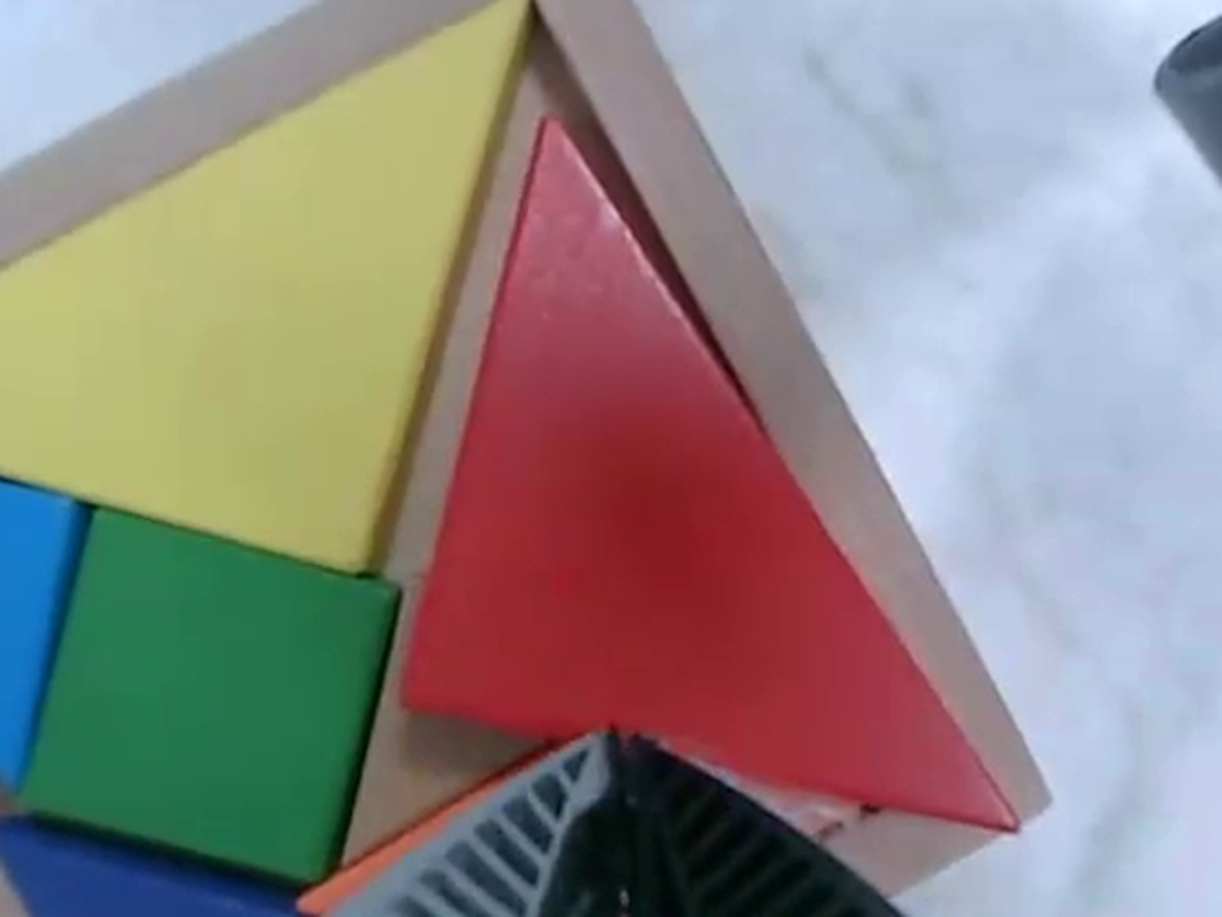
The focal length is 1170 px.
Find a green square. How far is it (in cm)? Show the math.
Position in the image: (218, 667)
Opposite edges: (58, 657), (363, 737)
Size in the image = √((363 - 58)² + (737 - 657)²) = 315 px
Real size ≈ 3.6 cm
Distance = focal length × real size / size in the image = 1170 × 3.6 / 315 = 13.4 cm
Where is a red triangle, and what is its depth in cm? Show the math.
Position in the image: (638, 576)
Opposite edges: (423, 709), (784, 472)
Size in the image = √((784 - 423)² + (709 - 472)²) = 432 px
Real size ≈ 5.0 cm
Distance = focal length × real size / size in the image = 1170 × 5.0 / 432 = 13.5 cm
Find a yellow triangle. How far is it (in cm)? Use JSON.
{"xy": [203, 358], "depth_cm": 13.7}
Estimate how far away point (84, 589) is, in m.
0.137
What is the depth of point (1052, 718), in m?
0.146
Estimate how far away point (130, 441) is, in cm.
13.7
